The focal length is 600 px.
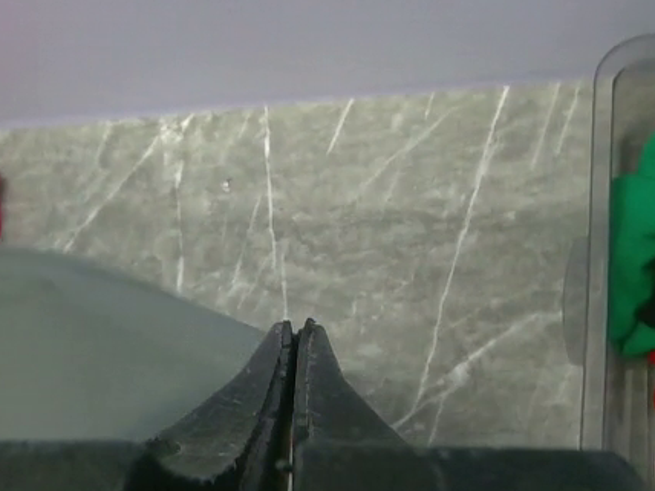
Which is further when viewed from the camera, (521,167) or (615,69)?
(521,167)

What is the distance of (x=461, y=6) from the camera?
48.0 cm

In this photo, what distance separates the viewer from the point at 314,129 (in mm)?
609

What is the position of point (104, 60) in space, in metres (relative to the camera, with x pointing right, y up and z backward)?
(-0.218, 0.181, -0.590)

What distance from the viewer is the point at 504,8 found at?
1.568ft

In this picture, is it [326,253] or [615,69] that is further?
[326,253]

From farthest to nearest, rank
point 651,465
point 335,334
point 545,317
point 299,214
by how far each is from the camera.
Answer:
point 299,214, point 335,334, point 545,317, point 651,465

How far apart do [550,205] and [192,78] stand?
36.4 cm

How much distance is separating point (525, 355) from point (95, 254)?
0.435 m

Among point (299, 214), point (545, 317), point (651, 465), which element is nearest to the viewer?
point (651, 465)

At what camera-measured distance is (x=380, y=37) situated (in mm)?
523

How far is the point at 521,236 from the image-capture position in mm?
519

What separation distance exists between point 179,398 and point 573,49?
438 millimetres

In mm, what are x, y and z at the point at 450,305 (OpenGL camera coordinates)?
(105, -51, -515)

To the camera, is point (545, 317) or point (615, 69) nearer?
point (615, 69)

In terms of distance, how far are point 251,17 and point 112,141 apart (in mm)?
249

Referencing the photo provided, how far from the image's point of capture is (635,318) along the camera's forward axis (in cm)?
42.4

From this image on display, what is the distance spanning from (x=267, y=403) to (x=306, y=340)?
0.120 ft

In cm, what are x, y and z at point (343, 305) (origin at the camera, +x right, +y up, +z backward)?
(1.4, -5.4, -53.9)

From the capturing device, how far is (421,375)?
501mm

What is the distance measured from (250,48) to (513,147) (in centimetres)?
25.5

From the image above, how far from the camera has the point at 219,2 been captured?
0.499 m

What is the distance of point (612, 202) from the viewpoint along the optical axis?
43.5cm
